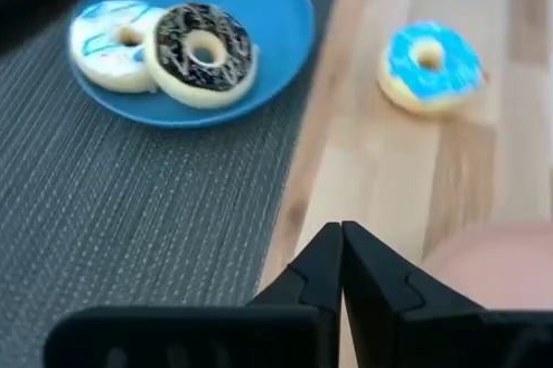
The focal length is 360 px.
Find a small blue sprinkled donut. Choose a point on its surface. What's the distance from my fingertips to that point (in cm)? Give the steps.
Where the fingertips would meet: pixel (344, 240), depth ≈ 11.0 cm
Small blue sprinkled donut: pixel (431, 74), depth ≈ 28.3 cm
Forward = object depth − fingertip depth = 28.3 − 11.0 = 17.3 cm
Right of the fingertips ≈ 8.4 cm
Down from the fingertips ≈ -10.0 cm
Total distance = √(forward² + right² + down²) = √(17.3² + 8.4² + (-10.0)²) = 21.7 cm
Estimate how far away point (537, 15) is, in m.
0.353
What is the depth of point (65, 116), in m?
0.292
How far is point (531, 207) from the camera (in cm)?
27.1
